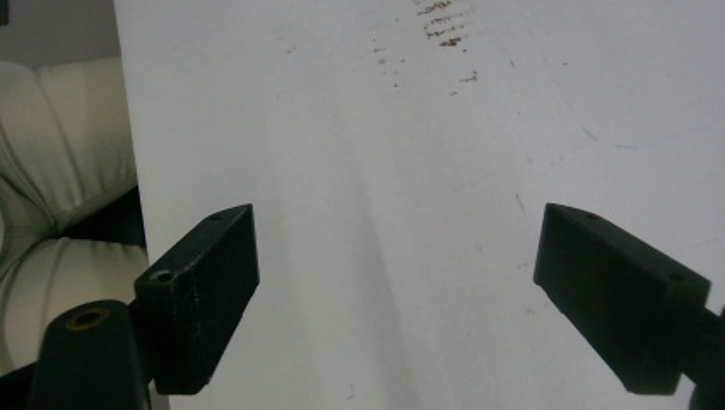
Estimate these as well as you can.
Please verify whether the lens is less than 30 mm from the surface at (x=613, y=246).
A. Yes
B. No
B

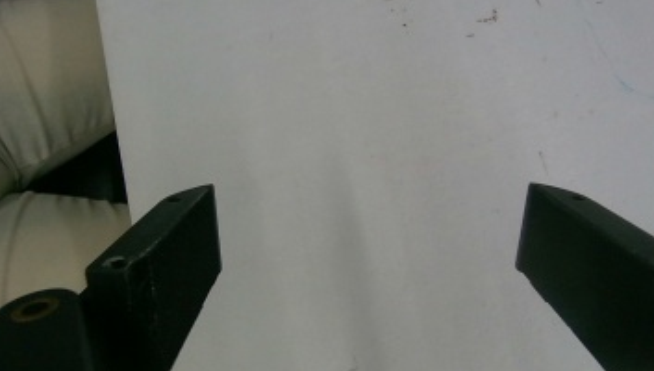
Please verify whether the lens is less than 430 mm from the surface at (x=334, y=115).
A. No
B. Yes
B

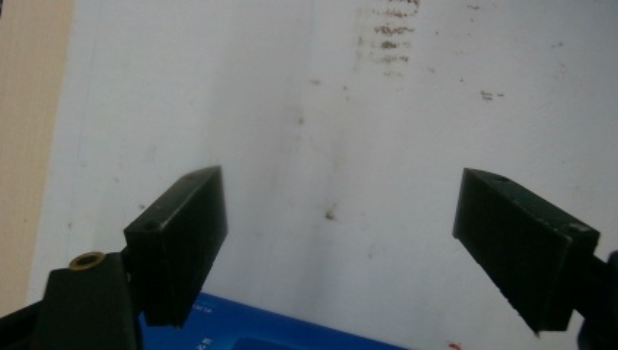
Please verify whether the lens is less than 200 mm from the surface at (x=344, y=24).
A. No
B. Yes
A

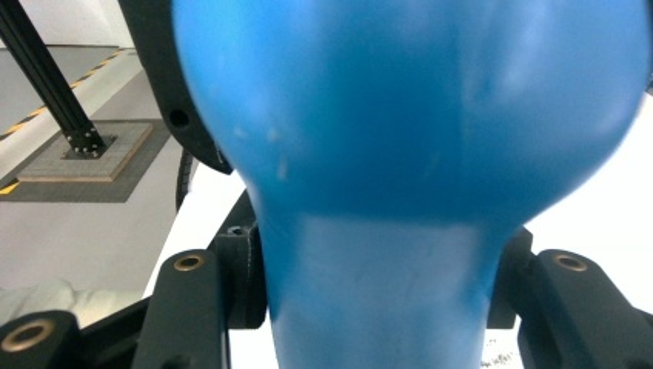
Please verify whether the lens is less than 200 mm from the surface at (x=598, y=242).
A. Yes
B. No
B

